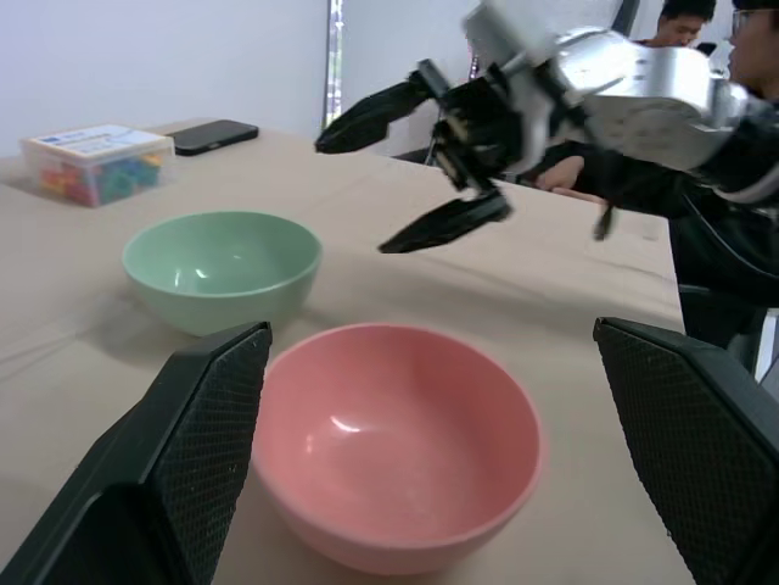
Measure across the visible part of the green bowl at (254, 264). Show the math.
Actual span ≈ 12.6 cm
Endpoints: (133, 286), (322, 252)
Span in pixels = √((322 - 133)² + (286 - 252)²) = 192 px
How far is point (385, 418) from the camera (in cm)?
28.6
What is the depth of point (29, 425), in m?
0.27
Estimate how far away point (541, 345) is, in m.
0.37
